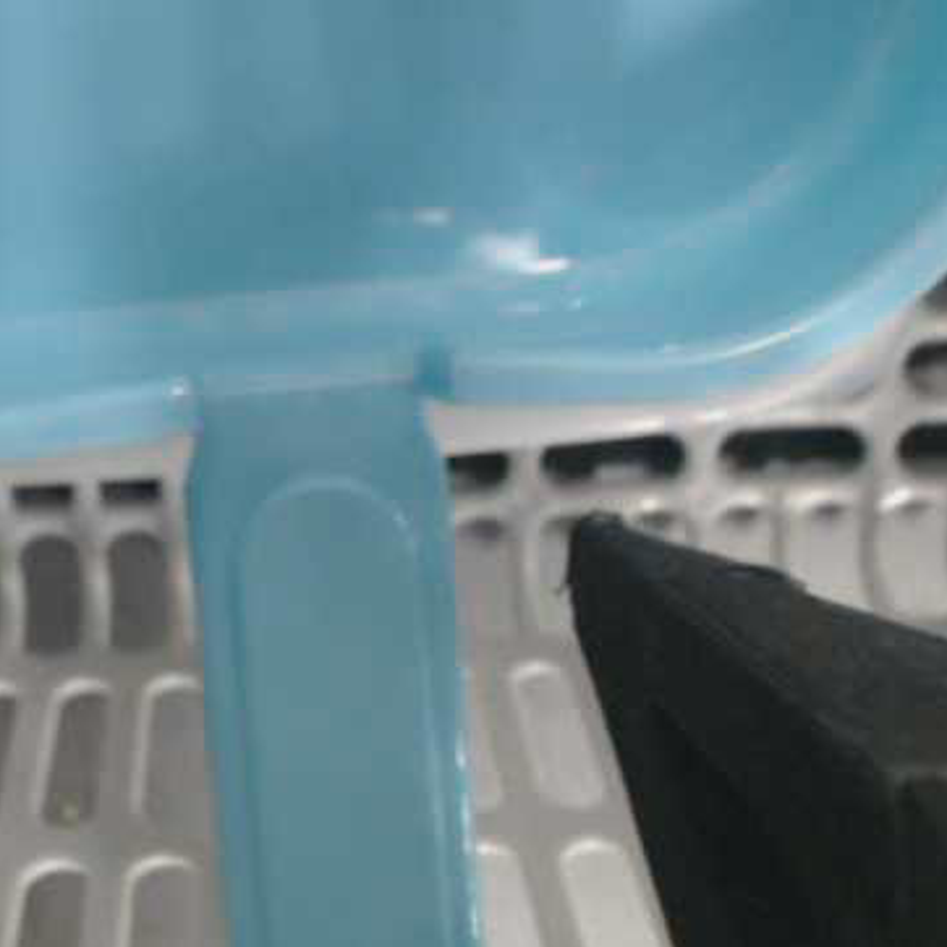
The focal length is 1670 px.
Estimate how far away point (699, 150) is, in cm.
16.8
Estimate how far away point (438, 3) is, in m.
0.169
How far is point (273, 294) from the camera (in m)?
0.172
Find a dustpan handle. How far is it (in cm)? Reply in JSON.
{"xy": [330, 765], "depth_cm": 16.3}
